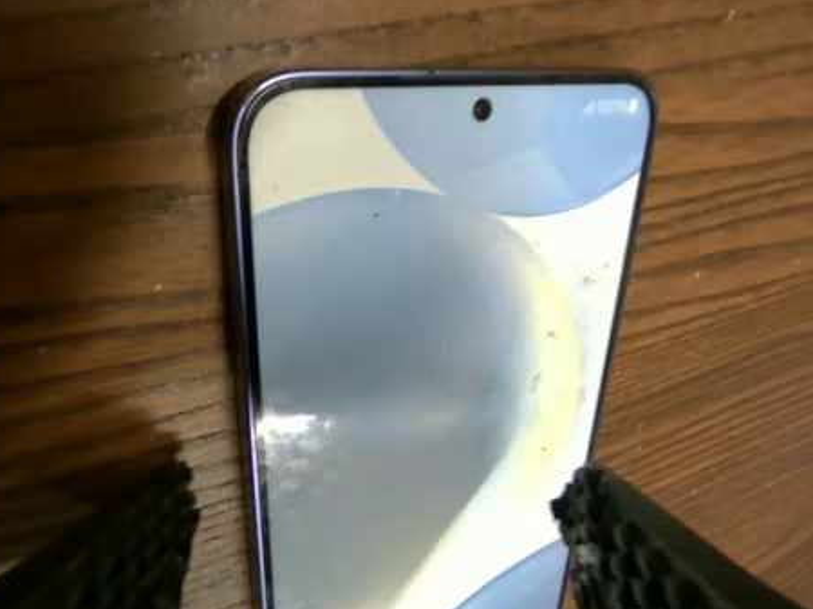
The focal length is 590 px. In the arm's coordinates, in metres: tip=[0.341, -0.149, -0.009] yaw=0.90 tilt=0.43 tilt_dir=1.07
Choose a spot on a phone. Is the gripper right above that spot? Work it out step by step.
Phone: at (434, 190)
Spot straight below the gripper: (324, 461)
Gap right in the image ≈ 0.019 m
Gap up in the image ≈ 0.047 m
Image right, in the arm's axes = (cos(yaw), sin(yaw)) = (cos(0.90), sin(0.90)) = (0.622, 0.783)
Image up, in the arm's axes = (-sin(yaw), cos(yaw)) = (-0.783, 0.622)
Move = gap right · image right + gap up · image up = 0.019 · (0.622, 0.783) + 0.047 · (-0.783, 0.622) = (-0.025, 0.044) m
Target = tip + move = (0.341, -0.149) + (-0.025, 0.044) = (0.316, -0.105) m
Distance to move = √((-0.025)² + 0.044²) = 0.051 m
Lined up (within 0.02 m)? 0.051 ≥ 0.02, so no
